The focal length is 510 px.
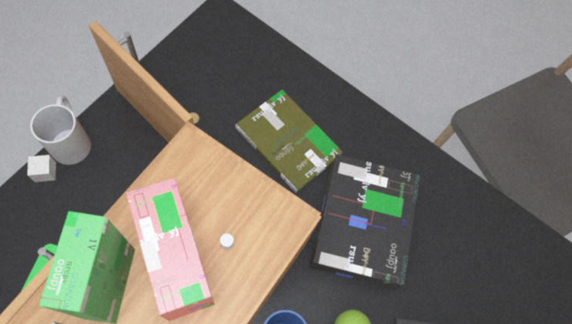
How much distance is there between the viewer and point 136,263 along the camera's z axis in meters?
0.69

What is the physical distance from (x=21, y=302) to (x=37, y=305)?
0.02 metres

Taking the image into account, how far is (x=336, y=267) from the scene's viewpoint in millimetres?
860

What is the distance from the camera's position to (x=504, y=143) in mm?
1423

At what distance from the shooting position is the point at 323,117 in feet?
3.36

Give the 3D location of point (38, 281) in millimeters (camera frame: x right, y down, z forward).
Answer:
(-321, 155, 665)

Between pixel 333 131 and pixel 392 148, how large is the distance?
12.3cm

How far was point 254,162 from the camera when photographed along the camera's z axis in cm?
97.6

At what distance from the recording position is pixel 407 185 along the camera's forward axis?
926 mm

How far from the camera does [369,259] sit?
870mm

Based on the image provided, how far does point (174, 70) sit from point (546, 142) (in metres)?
1.06

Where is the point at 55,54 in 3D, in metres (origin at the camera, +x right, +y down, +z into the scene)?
(-0.859, -0.400, 1.916)

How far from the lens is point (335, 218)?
0.89m

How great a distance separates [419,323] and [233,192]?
0.41 m

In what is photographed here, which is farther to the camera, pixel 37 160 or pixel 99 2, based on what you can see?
pixel 99 2

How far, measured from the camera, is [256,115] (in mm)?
995

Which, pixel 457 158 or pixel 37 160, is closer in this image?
pixel 37 160

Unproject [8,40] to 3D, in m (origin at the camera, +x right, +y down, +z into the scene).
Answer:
(-1.035, -0.451, 1.919)

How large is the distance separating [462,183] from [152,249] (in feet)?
2.12

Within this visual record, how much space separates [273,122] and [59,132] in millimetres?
401
